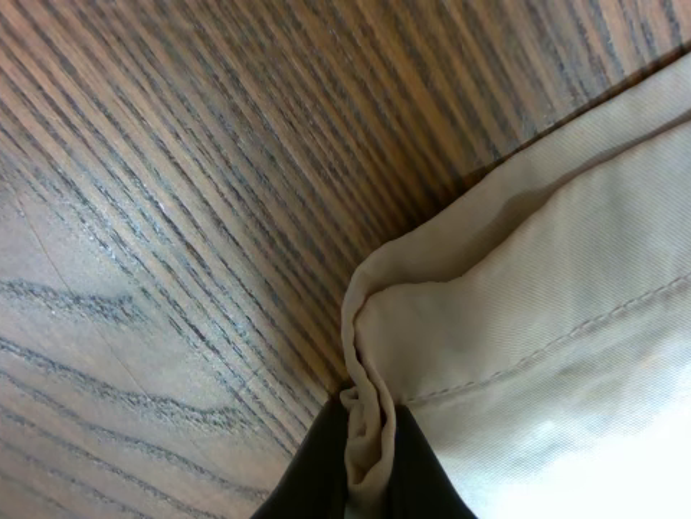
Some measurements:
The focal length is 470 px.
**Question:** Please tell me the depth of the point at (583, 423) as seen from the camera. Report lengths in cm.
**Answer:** Its depth is about 9.4 cm.

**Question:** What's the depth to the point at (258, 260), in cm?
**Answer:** The depth is 8.5 cm.

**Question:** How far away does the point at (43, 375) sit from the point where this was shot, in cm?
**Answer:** It's roughly 9.7 cm from the lens.

